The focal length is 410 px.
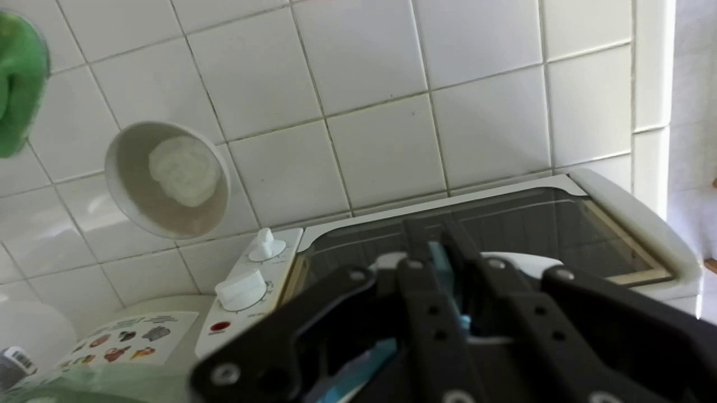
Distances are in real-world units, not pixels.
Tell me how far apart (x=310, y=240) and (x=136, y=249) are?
0.805ft

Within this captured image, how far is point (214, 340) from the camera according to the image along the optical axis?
1.027 feet

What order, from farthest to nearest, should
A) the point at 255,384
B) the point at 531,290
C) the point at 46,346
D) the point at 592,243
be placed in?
1. the point at 46,346
2. the point at 592,243
3. the point at 531,290
4. the point at 255,384

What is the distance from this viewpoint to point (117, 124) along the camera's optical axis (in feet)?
1.478

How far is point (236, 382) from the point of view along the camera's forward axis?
0.082m

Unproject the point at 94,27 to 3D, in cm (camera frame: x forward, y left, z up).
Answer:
(41.0, 26.4, 17.5)

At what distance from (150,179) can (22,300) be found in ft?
1.010

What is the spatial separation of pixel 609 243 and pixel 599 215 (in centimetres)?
4.1

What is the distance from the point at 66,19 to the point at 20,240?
11.50 inches

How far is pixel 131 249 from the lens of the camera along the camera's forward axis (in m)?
0.516

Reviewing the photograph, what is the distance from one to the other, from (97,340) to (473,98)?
48.9 centimetres

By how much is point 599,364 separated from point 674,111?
5.212 feet

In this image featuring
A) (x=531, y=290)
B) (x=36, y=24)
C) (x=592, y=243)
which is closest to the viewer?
(x=531, y=290)

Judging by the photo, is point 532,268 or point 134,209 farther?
point 134,209

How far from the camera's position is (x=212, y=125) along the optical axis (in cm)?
44.2

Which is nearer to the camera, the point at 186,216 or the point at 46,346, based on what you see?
the point at 186,216

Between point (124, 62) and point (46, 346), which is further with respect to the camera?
point (46, 346)

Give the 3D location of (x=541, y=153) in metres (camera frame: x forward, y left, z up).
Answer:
(0.431, -0.191, 0.051)

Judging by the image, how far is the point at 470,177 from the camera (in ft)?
1.468

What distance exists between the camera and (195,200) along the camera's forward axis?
0.456 meters

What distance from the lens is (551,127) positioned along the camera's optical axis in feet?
1.377

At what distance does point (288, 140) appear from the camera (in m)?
0.444

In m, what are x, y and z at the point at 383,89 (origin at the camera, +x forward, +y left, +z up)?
(0.416, -0.024, 0.114)
